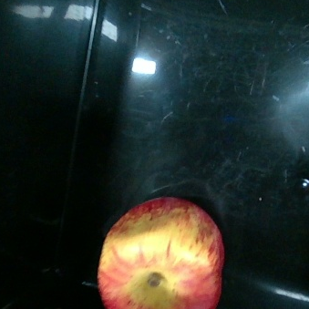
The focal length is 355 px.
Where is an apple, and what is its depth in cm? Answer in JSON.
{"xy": [161, 267], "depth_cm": 16.8}
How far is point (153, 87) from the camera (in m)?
0.22
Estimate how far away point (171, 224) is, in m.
0.17
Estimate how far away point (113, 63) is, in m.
0.22
